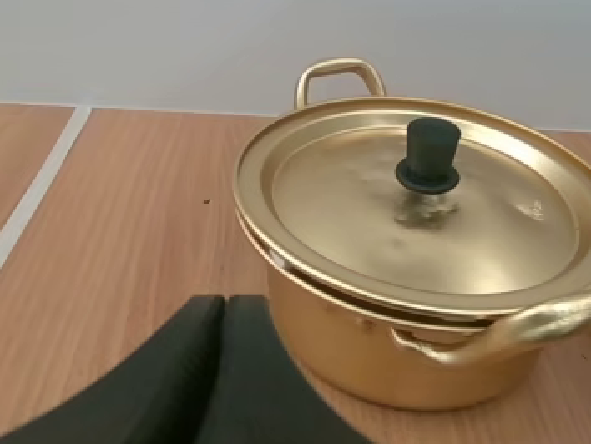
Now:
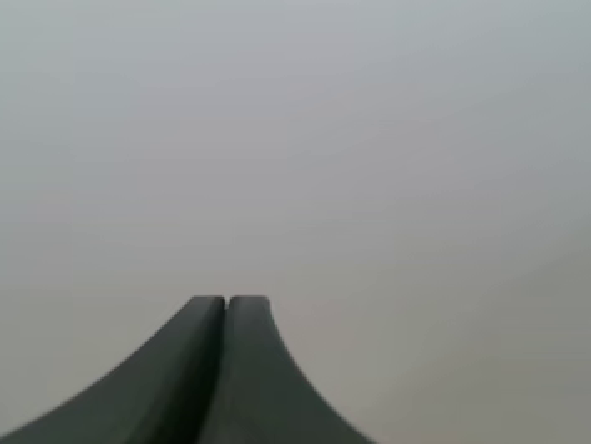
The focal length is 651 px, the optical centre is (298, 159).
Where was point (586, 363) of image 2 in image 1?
out of view
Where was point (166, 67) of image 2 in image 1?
out of view
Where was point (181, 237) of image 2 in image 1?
out of view
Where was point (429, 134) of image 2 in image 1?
out of view
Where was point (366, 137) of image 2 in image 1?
out of view
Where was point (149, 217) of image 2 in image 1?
out of view
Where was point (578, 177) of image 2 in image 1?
out of view
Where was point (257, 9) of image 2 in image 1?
out of view
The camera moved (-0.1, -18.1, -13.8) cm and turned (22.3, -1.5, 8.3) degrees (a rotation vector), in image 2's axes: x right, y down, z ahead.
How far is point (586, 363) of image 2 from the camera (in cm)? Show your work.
Match in image 1: out of view, so can't triangulate
Depth by eye ≈ 59.6 cm
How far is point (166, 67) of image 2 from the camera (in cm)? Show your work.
Match in image 1: out of view, so can't triangulate
Depth by eye ≈ 52.6 cm
